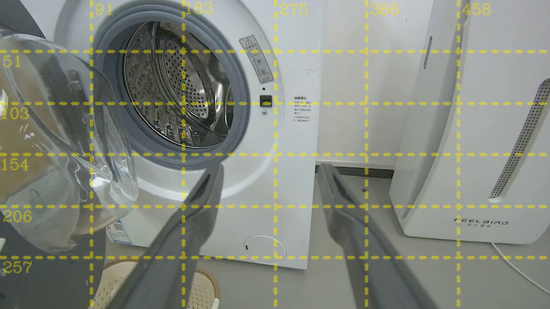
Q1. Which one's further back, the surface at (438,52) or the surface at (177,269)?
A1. surface at (438,52)

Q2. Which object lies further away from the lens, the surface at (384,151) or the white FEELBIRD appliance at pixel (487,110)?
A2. surface at (384,151)

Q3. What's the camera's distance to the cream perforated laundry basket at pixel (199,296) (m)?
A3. 0.515

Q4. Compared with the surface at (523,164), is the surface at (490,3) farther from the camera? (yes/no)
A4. No

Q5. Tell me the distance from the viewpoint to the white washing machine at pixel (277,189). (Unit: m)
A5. 0.523

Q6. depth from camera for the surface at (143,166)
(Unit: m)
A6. 0.574

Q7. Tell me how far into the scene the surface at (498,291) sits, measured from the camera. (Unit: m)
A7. 0.607

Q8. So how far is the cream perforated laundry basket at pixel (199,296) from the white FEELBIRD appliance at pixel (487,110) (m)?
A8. 0.745

